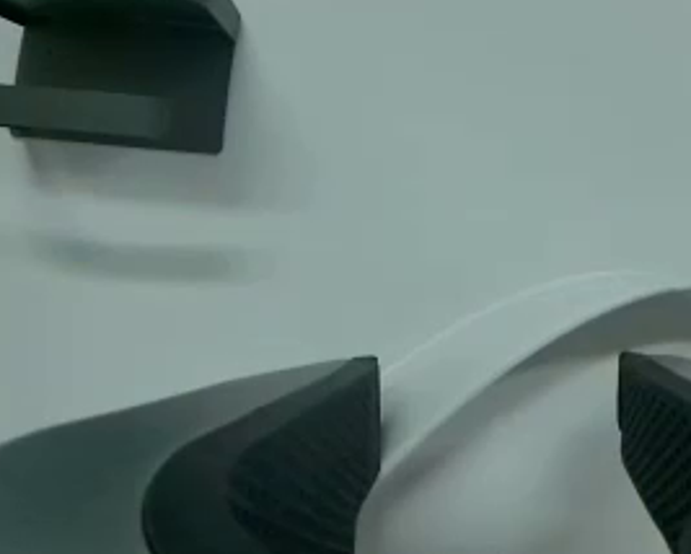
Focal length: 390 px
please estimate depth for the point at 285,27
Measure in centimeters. Roughly 25 centimeters from the viewpoint.
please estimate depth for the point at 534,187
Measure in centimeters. Roughly 30 centimeters from the viewpoint.
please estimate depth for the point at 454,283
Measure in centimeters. Roughly 32 centimeters from the viewpoint.
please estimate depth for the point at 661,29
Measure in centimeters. Roughly 25 centimeters from the viewpoint.
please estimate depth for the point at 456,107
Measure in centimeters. Roughly 27 centimeters from the viewpoint.
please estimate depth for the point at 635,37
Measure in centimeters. Roughly 25 centimeters from the viewpoint.
